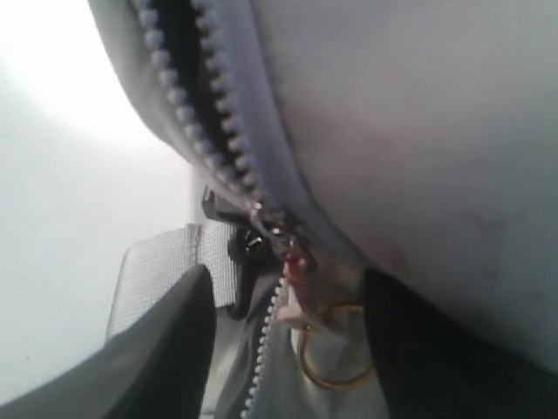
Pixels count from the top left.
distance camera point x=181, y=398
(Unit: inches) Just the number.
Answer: 4
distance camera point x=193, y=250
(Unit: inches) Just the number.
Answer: 7
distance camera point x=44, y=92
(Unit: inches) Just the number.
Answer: 14
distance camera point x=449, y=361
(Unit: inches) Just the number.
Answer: 3
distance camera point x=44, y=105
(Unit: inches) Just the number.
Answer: 14
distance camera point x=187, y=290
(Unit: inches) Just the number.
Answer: 4
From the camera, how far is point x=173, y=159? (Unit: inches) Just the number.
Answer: 10
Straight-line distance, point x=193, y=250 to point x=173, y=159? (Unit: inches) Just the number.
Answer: 4
